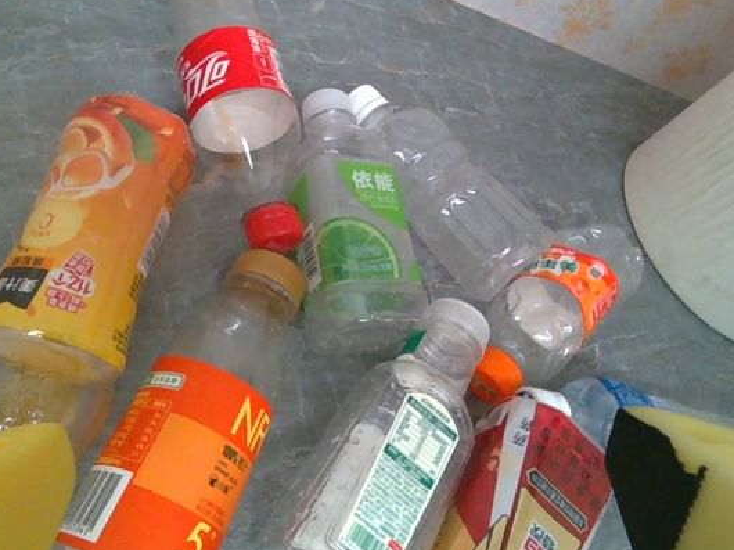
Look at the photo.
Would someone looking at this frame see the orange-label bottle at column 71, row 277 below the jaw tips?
No.
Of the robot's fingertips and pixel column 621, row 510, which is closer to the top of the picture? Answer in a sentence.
The robot's fingertips are closer to the top edge than pixel column 621, row 510.
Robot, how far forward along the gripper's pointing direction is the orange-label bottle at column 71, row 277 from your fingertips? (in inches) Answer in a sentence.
Depth-wise, along the approach, the orange-label bottle at column 71, row 277 lies in front of the fingers by 4.4 in.
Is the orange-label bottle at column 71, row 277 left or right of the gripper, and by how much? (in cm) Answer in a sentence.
To line the gripper up with the orange-label bottle at column 71, row 277, it needs to move 10.4 cm to the left.
